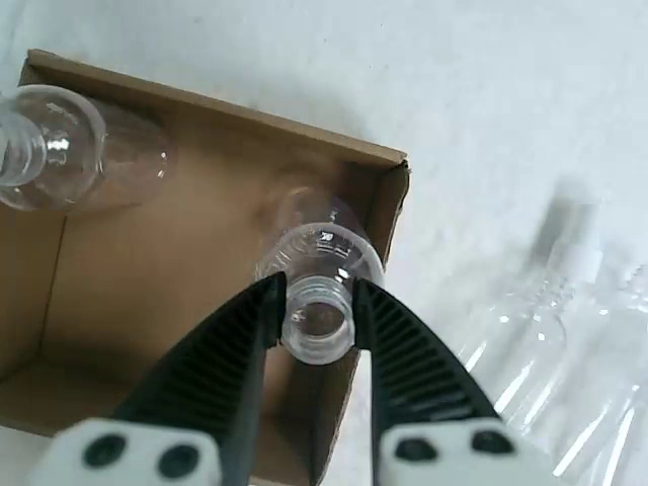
Which is nearest the camera out of the spot at (333, 420) and the spot at (131, 447)? The spot at (131, 447)
I want to know how far the spot at (346, 212) is from the camera. 0.248 m
The spot at (379, 395) and the spot at (604, 144): which one is nearer to the camera? The spot at (379, 395)
How far do you reckon the spot at (333, 420) is from the spot at (19, 165)? 0.162 m
For the spot at (366, 49) and the spot at (19, 165), which is farther from the camera? The spot at (366, 49)
Straight-line distance, the spot at (366, 49) to the spot at (346, 212)? 0.090 m
